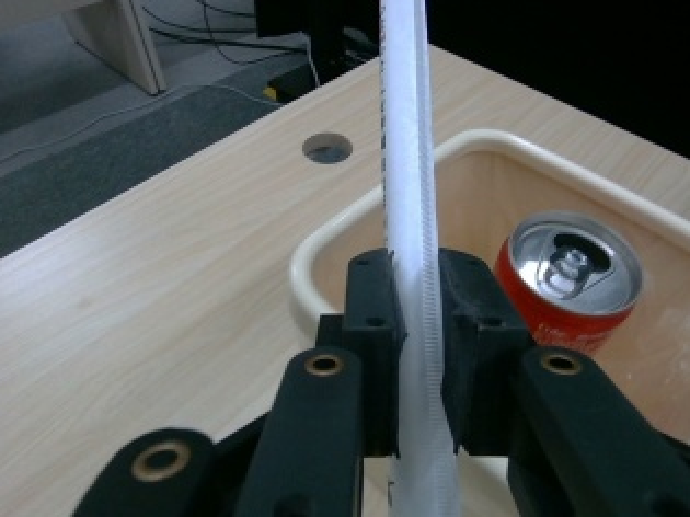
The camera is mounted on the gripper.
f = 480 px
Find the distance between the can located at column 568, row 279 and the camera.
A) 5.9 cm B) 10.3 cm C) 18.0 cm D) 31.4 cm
C)

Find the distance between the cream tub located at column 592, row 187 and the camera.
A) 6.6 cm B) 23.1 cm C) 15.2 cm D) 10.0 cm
B)

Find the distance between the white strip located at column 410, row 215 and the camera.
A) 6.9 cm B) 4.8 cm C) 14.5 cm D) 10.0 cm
D)

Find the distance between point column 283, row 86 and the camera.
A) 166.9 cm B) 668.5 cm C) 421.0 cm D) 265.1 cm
A)

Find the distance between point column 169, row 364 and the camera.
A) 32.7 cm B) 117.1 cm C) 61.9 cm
A)

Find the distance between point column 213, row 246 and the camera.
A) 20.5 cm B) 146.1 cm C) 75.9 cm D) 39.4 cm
D)

